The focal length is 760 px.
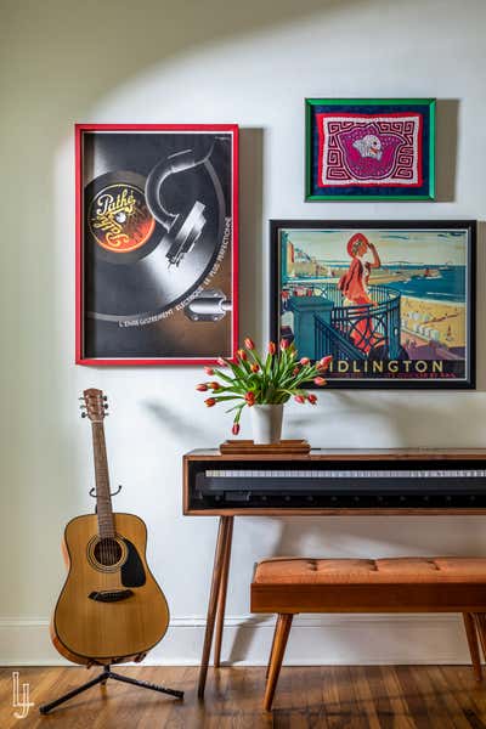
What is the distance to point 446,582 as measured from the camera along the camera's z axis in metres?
2.41

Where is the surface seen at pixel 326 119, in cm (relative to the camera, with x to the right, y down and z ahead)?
(33, -97, 299)

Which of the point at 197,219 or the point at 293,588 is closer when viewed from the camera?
the point at 293,588

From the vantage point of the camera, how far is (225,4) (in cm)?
301

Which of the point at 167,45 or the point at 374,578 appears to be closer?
the point at 374,578

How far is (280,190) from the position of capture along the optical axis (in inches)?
119

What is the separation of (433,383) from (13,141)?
6.29 feet

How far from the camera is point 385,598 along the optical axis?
2414 mm

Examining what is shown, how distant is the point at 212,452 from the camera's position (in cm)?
275

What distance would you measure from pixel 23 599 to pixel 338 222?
194 centimetres

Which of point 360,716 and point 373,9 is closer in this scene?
point 360,716

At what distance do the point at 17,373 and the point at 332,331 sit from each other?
4.14ft

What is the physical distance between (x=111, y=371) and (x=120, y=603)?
2.99 feet

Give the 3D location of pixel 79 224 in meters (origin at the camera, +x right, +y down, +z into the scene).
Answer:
(-0.64, -0.55, 2.98)

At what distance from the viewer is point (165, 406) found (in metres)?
3.01

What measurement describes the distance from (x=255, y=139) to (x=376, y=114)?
1.58 ft

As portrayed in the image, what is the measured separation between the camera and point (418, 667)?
290 cm

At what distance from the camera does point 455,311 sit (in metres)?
2.98

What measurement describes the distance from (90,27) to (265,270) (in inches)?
47.0

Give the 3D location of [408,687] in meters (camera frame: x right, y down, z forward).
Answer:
(0.59, 1.15, 2.69)

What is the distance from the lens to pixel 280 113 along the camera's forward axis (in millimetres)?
3020
